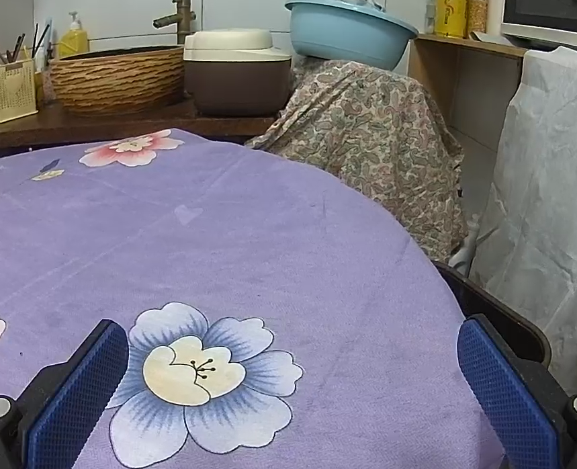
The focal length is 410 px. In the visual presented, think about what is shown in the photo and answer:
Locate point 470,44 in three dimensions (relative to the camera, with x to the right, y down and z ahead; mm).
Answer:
(465, -476, 893)

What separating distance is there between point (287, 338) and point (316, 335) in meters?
0.021

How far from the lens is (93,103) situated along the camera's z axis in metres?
0.847

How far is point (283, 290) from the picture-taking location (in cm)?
33.0

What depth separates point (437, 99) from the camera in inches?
52.41

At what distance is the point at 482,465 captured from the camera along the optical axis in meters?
0.191

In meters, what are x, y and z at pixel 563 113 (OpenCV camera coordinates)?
(0.483, -0.202, 0.581)

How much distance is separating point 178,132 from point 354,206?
341mm

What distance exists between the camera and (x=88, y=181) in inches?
18.93

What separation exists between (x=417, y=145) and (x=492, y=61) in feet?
1.583

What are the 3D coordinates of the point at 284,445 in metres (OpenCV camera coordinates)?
(-0.002, 0.116, 0.206)

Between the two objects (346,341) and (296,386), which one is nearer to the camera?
(296,386)

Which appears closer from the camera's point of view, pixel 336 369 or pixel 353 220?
pixel 336 369

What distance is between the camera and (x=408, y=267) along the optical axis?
1.183 ft

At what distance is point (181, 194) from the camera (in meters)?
0.466

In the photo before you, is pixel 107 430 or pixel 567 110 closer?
pixel 107 430

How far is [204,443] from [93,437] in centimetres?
6.4

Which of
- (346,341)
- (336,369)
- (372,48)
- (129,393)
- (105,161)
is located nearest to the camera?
(129,393)

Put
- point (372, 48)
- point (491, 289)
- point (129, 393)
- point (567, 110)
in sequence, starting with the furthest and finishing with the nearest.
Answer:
point (372, 48) → point (491, 289) → point (567, 110) → point (129, 393)

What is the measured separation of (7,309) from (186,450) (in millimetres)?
197

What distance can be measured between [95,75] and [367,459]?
0.903 meters

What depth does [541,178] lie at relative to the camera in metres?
0.630

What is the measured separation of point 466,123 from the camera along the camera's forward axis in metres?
1.285
